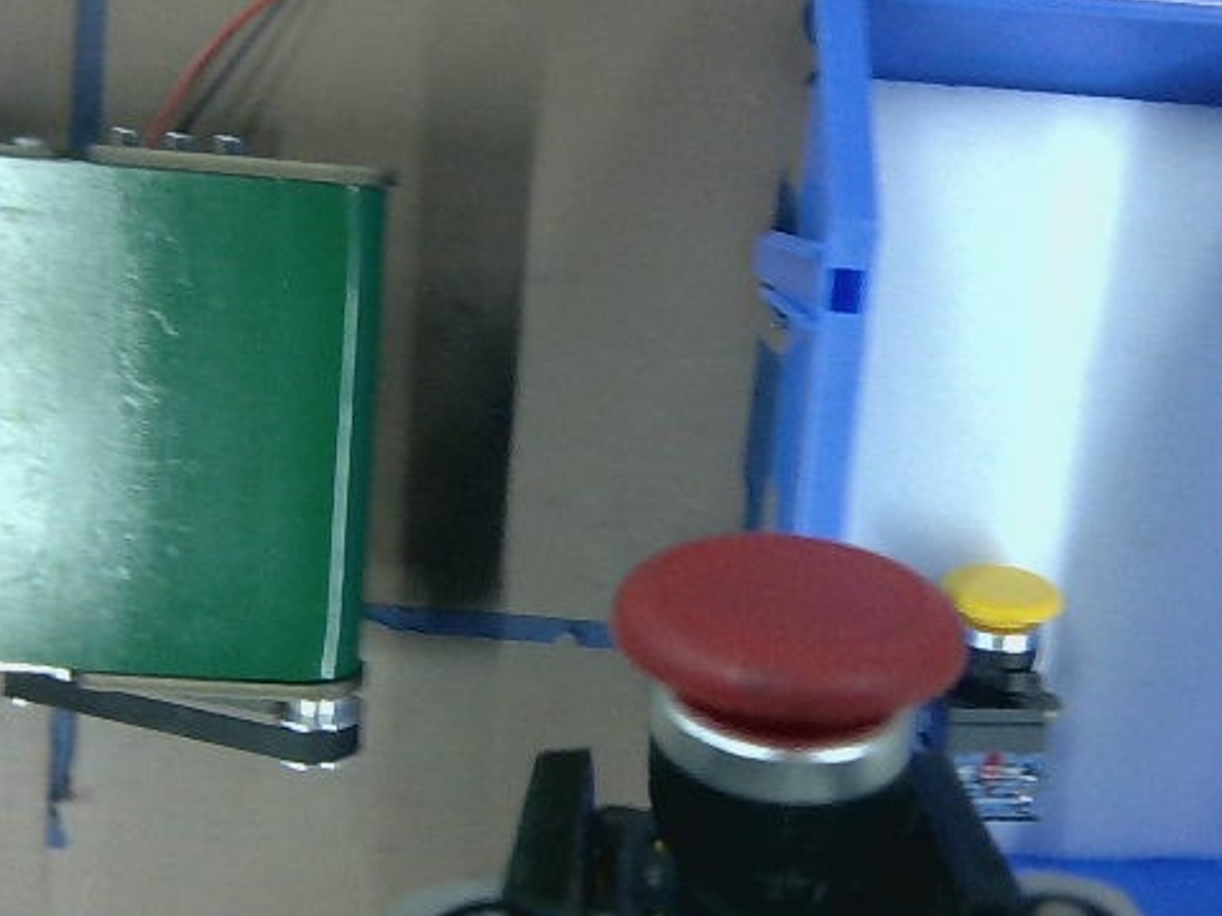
A lid slides in horizontally and hides the red-capped button at x=787, y=636 only after hiding the yellow-capped button at x=996, y=598. From which side of the image does it enter: left or right?
A. left
B. right
B
Scanning the image right to left, which of the yellow-capped button at x=996, y=598 or the red-capped button at x=787, y=636 would the arm reach last?
A. the red-capped button
B. the yellow-capped button
A
A laser rangefinder at the camera fires one pulse that strikes both the yellow-capped button at x=996, y=598 and the red-capped button at x=787, y=636. Does the reflection off the yellow-capped button at x=996, y=598 come back earlier?
A. yes
B. no
B
Towing the red-capped button at x=787, y=636 and the yellow-capped button at x=996, y=598 away from the lens together, is the yellow-capped button at x=996, y=598 the trailing one?
A. yes
B. no
B
